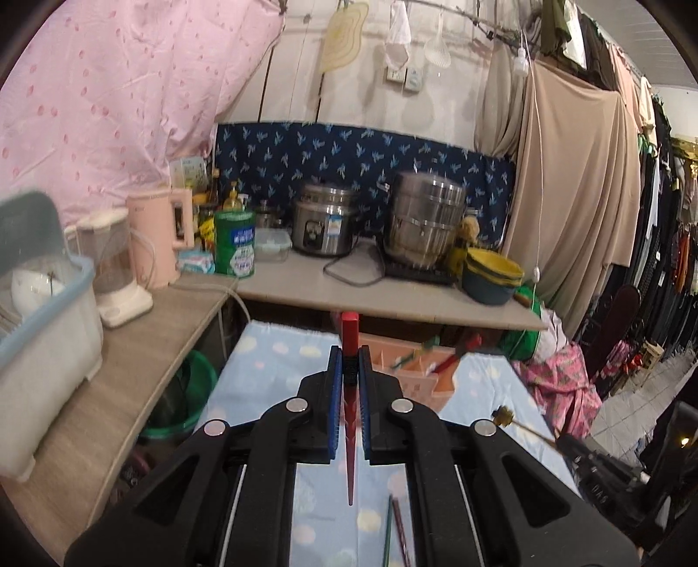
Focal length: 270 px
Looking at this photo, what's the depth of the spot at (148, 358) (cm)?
36.9 centimetres
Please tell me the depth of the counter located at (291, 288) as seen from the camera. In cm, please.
76.0 centimetres
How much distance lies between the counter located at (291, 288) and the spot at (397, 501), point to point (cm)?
60.9 centimetres
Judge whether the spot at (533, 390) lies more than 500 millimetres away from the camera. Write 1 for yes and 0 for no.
1
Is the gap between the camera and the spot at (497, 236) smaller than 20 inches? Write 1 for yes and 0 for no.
0
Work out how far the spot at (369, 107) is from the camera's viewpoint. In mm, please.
1084 millimetres
